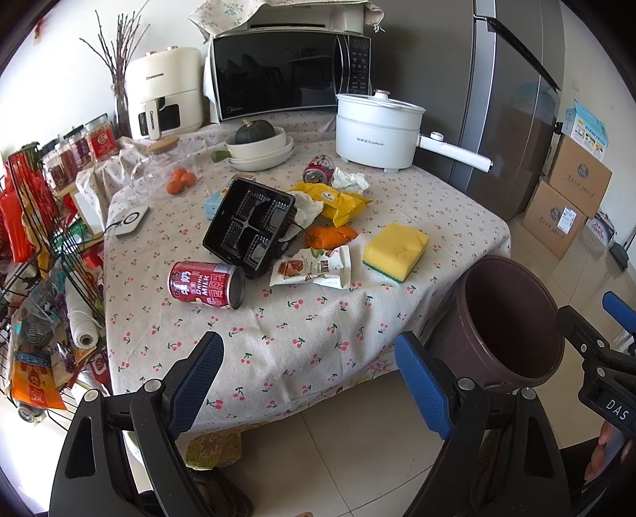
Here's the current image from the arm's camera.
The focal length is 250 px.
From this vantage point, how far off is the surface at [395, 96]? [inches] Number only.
26.6
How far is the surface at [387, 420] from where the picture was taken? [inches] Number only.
17.3
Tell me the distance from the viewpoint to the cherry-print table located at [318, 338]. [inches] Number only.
9.9
